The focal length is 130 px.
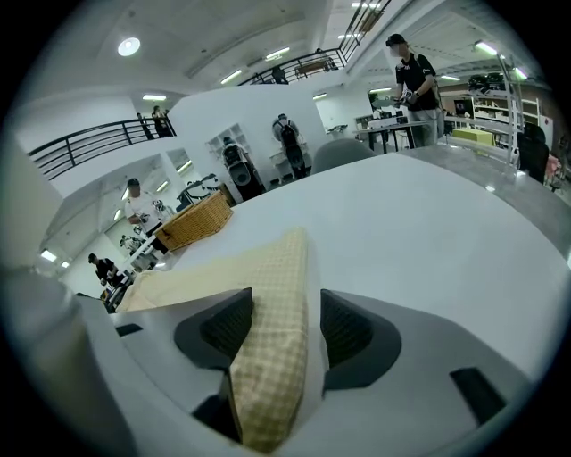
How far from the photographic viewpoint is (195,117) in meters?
2.739

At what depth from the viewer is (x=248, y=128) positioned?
2.913 metres

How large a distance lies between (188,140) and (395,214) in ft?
16.276

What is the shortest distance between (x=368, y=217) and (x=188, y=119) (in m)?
4.935

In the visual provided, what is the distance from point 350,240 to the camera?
0.531 feet

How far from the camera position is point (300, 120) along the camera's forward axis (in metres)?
2.802

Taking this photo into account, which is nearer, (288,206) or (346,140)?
(288,206)

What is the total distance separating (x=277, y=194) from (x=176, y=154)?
5.115 meters

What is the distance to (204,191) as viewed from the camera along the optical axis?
3.035m

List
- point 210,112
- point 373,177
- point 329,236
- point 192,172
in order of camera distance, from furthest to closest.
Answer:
point 192,172
point 210,112
point 373,177
point 329,236

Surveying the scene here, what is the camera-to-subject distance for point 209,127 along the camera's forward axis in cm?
289.4

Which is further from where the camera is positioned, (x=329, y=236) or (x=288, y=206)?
(x=288, y=206)

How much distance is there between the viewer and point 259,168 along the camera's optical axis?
11.122 ft

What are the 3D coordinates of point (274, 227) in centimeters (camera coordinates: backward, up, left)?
(-26.4, -0.4, 2.1)

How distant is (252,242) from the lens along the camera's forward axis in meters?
0.253

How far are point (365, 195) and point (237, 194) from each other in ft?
11.923

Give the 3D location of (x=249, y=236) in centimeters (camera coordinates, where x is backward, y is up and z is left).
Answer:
(-27.5, -2.3, 7.5)

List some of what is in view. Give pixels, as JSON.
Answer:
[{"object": "person", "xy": [412, 71]}]
